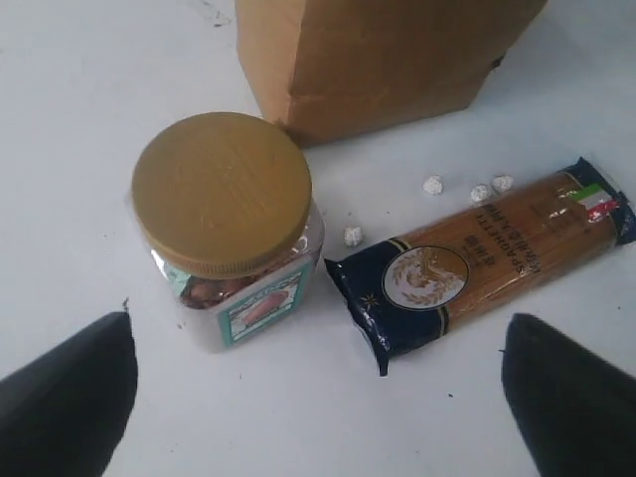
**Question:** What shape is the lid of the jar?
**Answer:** Round, like a disc

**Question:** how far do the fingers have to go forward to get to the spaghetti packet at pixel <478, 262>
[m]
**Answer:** 0.264

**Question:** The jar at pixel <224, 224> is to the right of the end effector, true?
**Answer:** Nope

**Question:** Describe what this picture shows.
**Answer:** A lidded plastic jar, a packet of spaghetti, part of a cardboard box and a few small white bits lie on a pale surface, with dark gripper fingers at the lower edges.

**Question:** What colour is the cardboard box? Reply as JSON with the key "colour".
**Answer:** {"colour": "brown"}

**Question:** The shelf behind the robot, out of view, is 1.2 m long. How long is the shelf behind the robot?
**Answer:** The shelf is 1.2 m long.

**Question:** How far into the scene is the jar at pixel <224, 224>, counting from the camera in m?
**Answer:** 0.249

